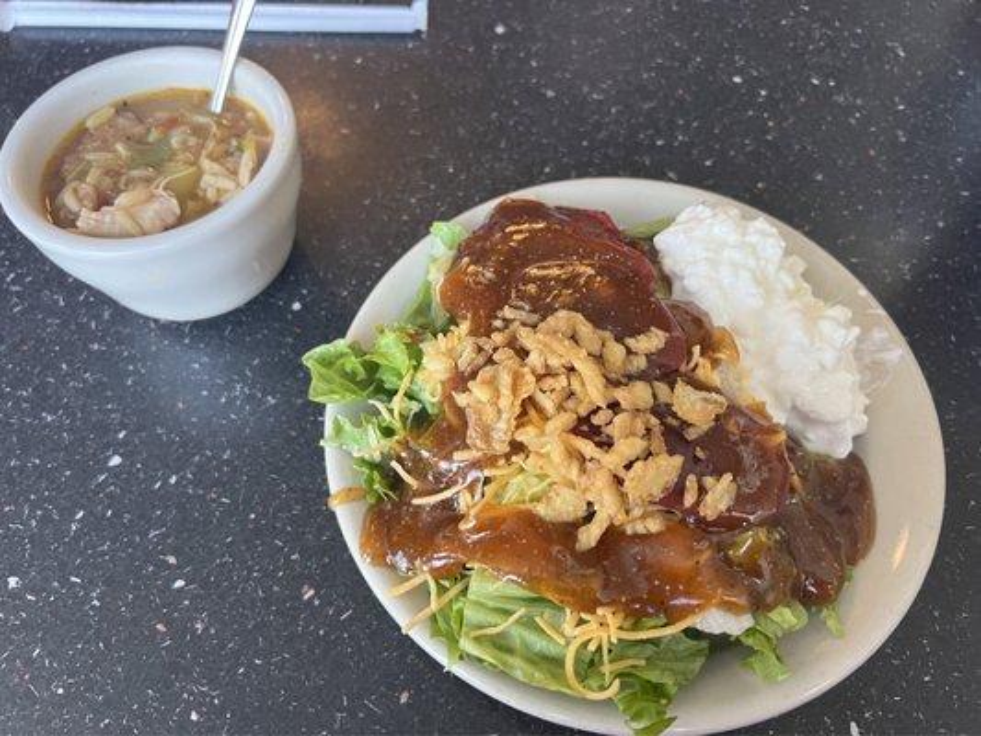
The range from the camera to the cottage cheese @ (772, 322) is 59.6 centimeters.
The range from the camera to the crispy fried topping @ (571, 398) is 54.5 centimeters.
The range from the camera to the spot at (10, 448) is 65.7 centimeters.
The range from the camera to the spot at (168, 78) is 68.0 centimeters.
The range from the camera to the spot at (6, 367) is 68.3 centimeters.
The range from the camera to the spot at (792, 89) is 80.6 centimeters.
